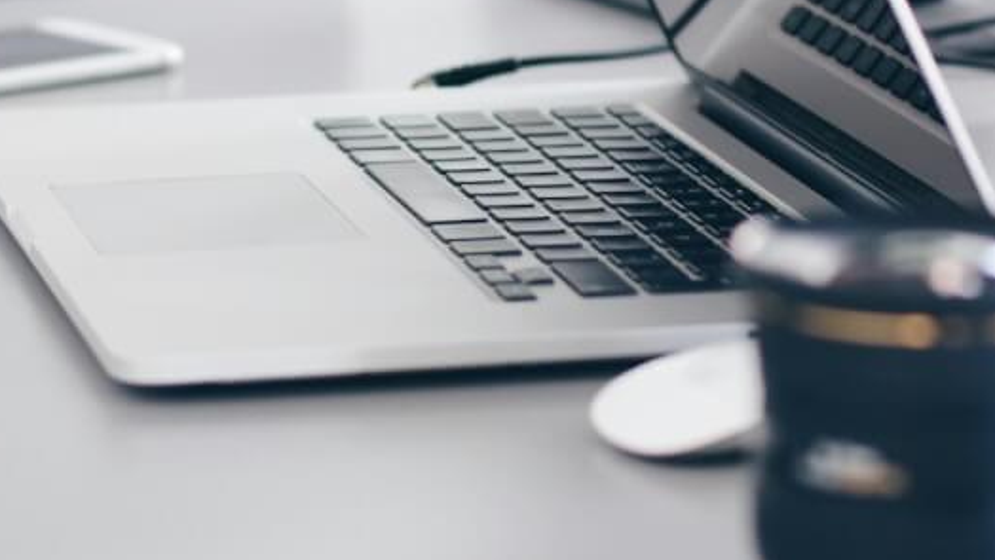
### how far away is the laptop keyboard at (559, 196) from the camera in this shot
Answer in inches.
46.0 inches

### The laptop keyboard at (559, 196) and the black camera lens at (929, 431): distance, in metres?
0.357 metres

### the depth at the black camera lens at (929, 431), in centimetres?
81.7 centimetres

